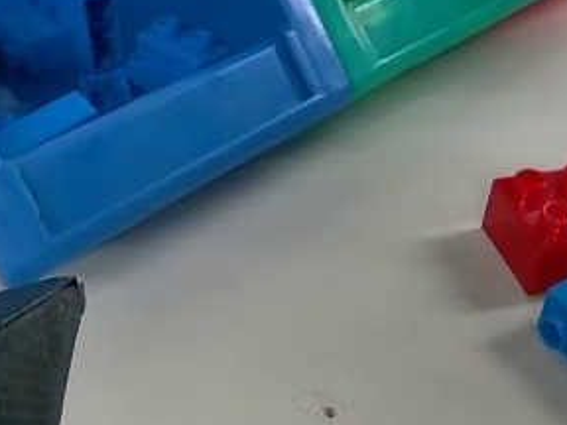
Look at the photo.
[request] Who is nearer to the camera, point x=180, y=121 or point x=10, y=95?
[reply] point x=180, y=121
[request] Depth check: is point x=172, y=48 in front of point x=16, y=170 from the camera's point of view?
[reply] no
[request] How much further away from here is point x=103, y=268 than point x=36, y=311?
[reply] about 14.2 cm
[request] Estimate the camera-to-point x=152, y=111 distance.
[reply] about 21.1 cm
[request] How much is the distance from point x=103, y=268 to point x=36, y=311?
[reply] about 14.4 cm
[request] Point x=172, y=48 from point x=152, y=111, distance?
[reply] about 5.8 cm
